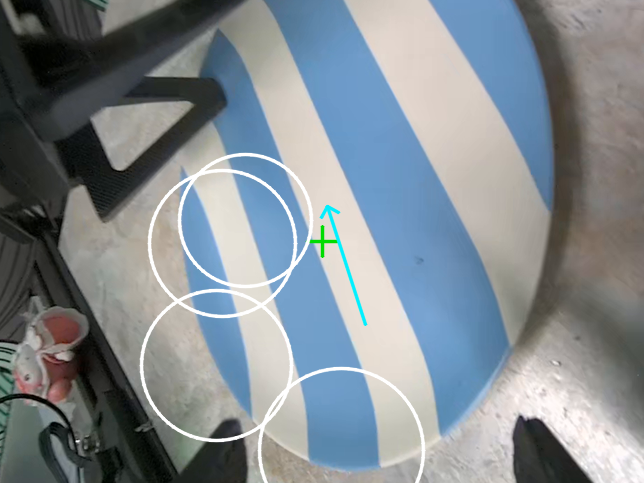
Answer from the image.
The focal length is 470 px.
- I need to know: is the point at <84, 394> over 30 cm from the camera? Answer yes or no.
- yes
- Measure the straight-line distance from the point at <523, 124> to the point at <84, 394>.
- ~37.1 cm
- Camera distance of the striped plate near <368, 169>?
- The camera is 17.1 cm from the striped plate near <368, 169>.
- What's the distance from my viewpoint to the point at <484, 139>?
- I'd say 13.7 cm.
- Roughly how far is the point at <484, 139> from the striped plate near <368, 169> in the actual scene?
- Looks like 4.7 cm.
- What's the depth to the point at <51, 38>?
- About 11.6 cm.
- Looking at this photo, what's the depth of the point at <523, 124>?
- Close to 12.7 cm.
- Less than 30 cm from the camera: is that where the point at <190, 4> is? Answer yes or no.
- yes
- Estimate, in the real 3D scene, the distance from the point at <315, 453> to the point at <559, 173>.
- Straight line: 13.1 cm.
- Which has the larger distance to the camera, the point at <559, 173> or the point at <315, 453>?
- The point at <315, 453>, I'd say.
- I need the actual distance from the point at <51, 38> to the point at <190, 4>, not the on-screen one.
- They're about 3.9 cm apart.
